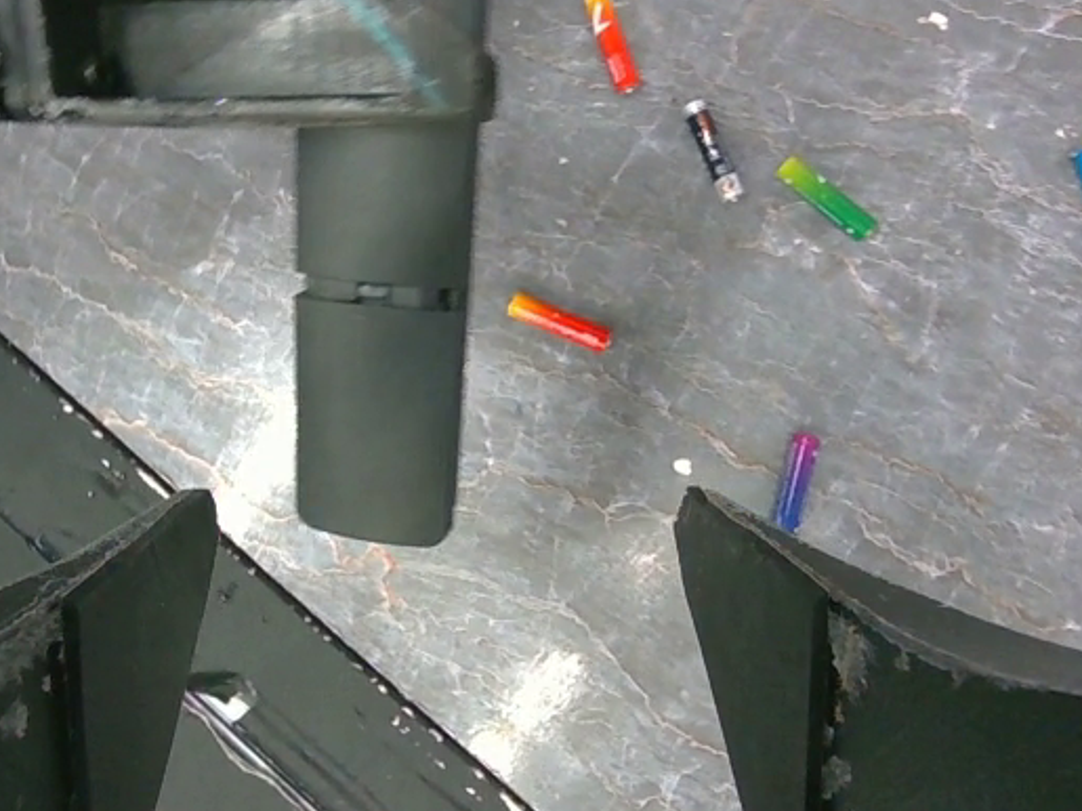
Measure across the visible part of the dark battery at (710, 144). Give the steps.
True size ≈ 4.3 cm
Opposite edges: (692, 101), (734, 200)
Size in pixels = sqrt((734 - 692)^2 + (200 - 101)^2) = 108 px
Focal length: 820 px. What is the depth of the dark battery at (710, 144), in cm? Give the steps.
Distance from the camera = focal length * true size / size in pixels = 820 * 4.3 / 108 = 32.6 cm
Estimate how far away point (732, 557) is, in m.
0.12
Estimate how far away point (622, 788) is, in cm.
33.6
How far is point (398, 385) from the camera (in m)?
0.18
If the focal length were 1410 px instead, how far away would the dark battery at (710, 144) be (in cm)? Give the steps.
Distance from the camera = focal length * true size / size in pixels = 1410 * 4.3 / 108 = 56.1 cm
